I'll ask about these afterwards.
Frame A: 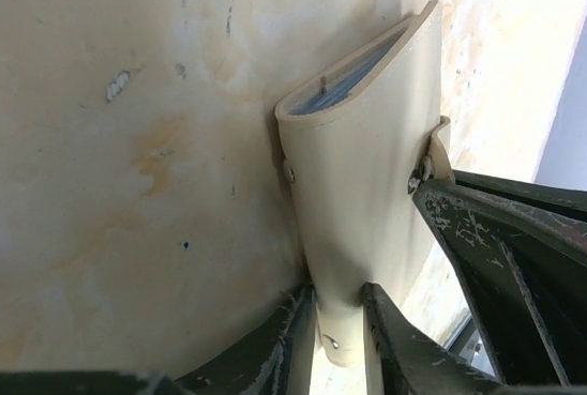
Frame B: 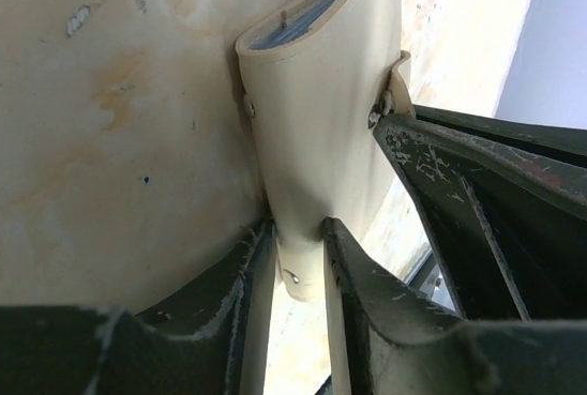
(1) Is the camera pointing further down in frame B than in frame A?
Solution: yes
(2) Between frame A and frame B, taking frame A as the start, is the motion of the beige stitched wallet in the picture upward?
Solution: yes
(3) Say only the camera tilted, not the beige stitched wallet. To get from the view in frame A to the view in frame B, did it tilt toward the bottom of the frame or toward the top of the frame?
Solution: toward the bottom of the frame
